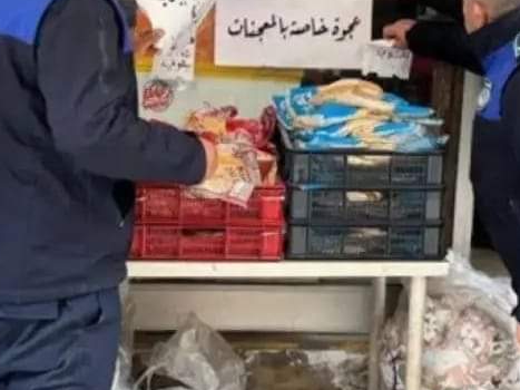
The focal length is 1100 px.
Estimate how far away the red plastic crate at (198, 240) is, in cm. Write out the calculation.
Endpoints: (132, 242), (285, 242)
Physical span ≈ 39.3 cm
Span in pixels = 285 - 132 = 153 px
Distance from the camera = focal length * physical span / span in pixels = 1100 * 39.3 / 153 = 282.5 cm
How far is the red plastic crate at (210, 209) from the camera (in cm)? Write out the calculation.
Endpoints: (135, 207), (285, 206)
Physical span ≈ 38.1 cm
Span in pixels = sqrt((285 - 135)^2 + (207 - 206)^2) = 150 px
Distance from the camera = focal length * physical span / span in pixels = 1100 * 38.1 / 150 = 279.4 cm
